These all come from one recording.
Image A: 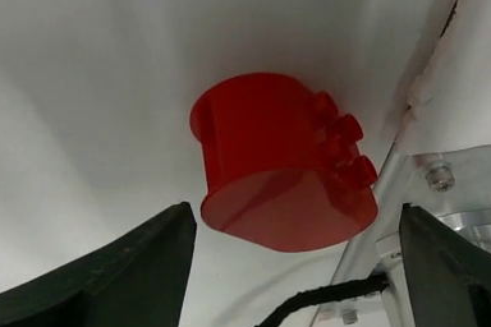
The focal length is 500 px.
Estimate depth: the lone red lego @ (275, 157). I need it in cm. 12.3
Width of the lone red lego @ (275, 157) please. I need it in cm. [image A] 4.4
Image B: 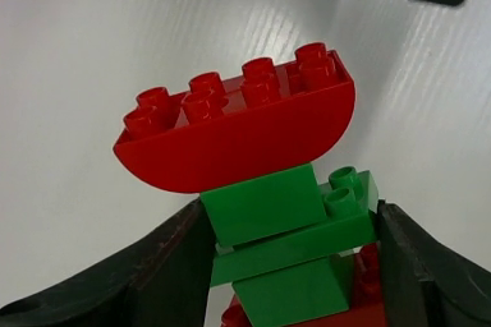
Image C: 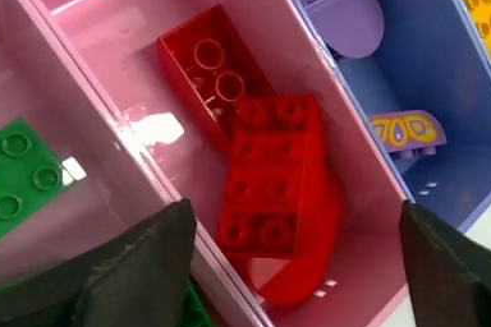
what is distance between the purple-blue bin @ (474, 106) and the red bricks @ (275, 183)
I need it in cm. 11.4
